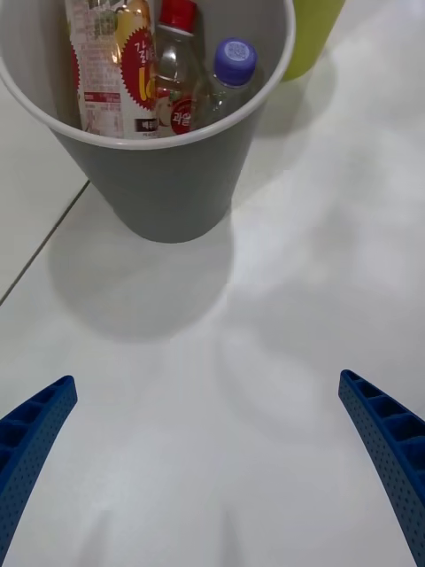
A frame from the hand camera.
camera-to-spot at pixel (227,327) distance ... 16.3 inches.
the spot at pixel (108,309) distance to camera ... 16.3 inches.
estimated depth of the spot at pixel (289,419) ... 15.3 inches.
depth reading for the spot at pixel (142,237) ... 17.1 inches.
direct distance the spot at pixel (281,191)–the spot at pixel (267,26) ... 8.7 inches.
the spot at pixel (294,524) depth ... 14.3 inches.
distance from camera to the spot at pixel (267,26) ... 10.1 inches.
